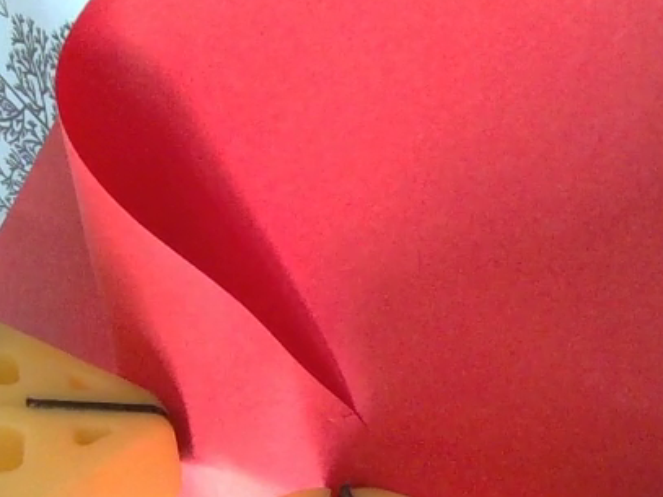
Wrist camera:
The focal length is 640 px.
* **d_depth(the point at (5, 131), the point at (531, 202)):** 5.9 centimetres
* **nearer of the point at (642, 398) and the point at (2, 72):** The point at (642, 398)
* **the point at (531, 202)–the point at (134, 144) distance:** 5.8 centimetres
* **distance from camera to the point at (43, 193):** 12.1 centimetres
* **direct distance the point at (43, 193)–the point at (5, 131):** 1.5 centimetres
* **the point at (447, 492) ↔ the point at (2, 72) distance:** 10.6 centimetres
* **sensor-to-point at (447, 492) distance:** 7.8 centimetres
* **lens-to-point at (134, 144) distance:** 9.3 centimetres
